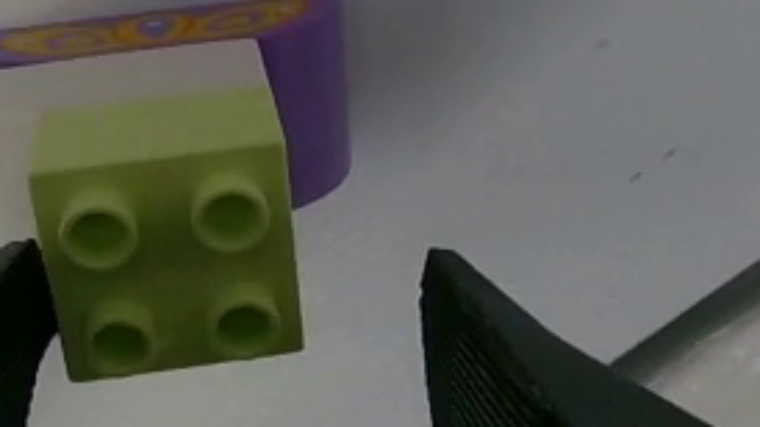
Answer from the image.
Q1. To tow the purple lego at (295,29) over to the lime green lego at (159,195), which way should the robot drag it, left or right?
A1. left

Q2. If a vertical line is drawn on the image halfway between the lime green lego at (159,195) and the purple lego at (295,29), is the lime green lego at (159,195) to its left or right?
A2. left

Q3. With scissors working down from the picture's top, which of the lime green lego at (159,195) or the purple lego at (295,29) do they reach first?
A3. the purple lego

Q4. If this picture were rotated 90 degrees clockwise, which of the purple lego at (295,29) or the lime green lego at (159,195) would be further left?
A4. the lime green lego

